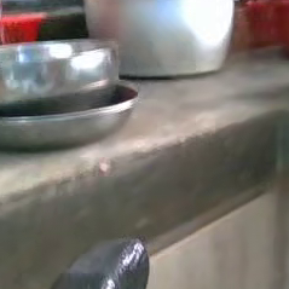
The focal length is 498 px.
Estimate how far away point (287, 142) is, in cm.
51.1
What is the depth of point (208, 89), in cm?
58.5
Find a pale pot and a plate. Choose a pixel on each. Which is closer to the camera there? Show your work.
Pale pot: pixel (160, 22), depth ≈ 62.1 cm
Plate: pixel (51, 131), depth ≈ 37.6 cm
Depths: 37.6 < 62.1
Closer to the camera: plate
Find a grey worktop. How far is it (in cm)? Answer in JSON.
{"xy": [173, 137], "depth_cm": 40.7}
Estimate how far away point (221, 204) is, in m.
0.472
